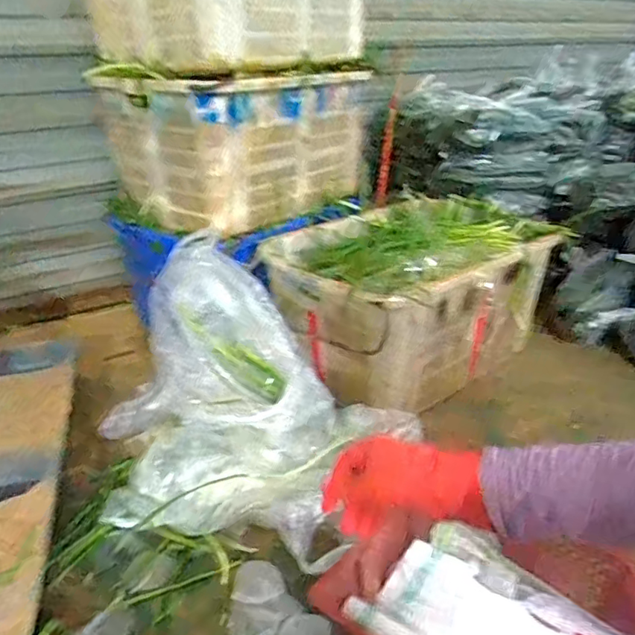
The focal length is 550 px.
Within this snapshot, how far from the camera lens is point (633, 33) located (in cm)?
212.8

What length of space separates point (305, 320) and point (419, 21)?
42.17 inches

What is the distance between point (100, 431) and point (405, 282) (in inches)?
27.36

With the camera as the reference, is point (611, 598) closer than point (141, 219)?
Yes

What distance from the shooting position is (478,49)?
2.025 meters

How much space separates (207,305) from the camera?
1039 millimetres

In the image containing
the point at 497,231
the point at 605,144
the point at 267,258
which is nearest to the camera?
the point at 267,258

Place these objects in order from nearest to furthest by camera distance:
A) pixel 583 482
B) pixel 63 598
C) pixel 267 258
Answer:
pixel 583 482
pixel 63 598
pixel 267 258

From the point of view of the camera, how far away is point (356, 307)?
3.416ft

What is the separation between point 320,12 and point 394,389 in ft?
2.644

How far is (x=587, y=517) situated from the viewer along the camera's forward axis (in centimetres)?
41.1

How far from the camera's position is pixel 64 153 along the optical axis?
146.1 centimetres

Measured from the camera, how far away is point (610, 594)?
30.75 inches

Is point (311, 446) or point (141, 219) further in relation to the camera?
point (141, 219)

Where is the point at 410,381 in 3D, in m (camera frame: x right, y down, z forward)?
(0.196, 0.135, 1.166)

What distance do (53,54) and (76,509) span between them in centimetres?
101.5

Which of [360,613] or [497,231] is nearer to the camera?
[360,613]

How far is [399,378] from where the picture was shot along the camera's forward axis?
114.7 centimetres

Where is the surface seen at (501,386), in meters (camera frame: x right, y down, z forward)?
(0.440, 0.164, 1.314)

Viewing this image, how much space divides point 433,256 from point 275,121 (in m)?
0.465

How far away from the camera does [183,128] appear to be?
113.2 centimetres

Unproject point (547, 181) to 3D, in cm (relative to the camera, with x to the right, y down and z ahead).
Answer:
(68.9, -40.8, 165.1)

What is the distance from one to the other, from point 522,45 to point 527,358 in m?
1.362
